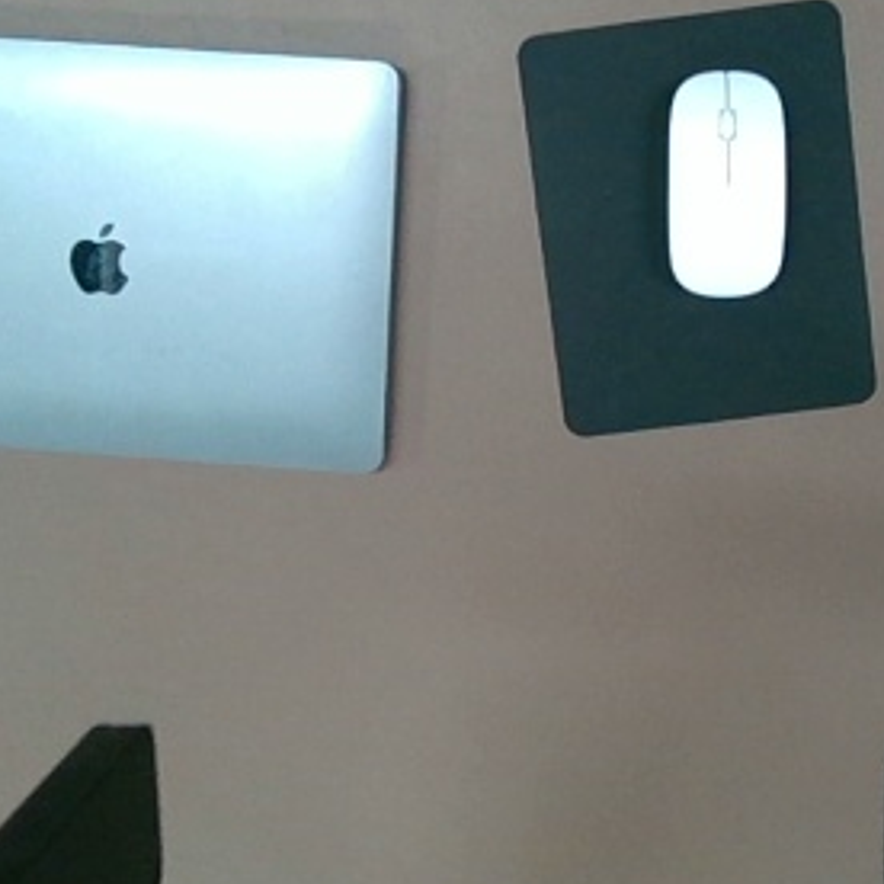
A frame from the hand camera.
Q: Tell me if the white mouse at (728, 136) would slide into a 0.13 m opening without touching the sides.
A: Yes.
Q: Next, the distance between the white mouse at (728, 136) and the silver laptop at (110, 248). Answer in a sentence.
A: I'd say 0.321 m.
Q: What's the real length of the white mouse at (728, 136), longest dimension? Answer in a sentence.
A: It measures roughly 0.113 m.
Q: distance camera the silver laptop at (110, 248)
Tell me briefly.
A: Depth: 0.636 m.
